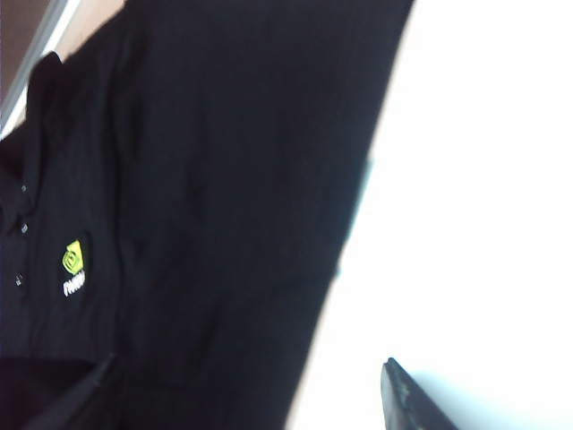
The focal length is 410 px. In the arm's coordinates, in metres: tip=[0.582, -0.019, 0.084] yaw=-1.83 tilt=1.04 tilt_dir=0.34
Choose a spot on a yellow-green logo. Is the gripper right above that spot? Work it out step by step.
Yellow-green logo: pixel (74, 260)
Where the gripper would land: (346, 362)
Gap right in the picture ≈ -0.219 m
Gap up in the picture ≈ 0.045 m
Picture right, in the arm's axes = (cos(yaw), sin(yaw)) = (cos(-1.83), sin(-1.83)) = (-0.256, -0.967)
Picture up, in the arm's axes = (-sin(yaw), cos(yaw)) = (0.967, -0.256)
Move = gap right × picture right + gap up × picture up = -0.219 × (-0.256, -0.967) + 0.045 × (0.967, -0.256) = (0.100, 0.200) m
Target = tip + move = (0.582, -0.019) + (0.100, 0.200) = (0.682, 0.181) m
Distance to move = √(0.100² + 0.200²) = 0.224 m
Lined up (within 0.02 m)? 0.224 ≥ 0.02, so no
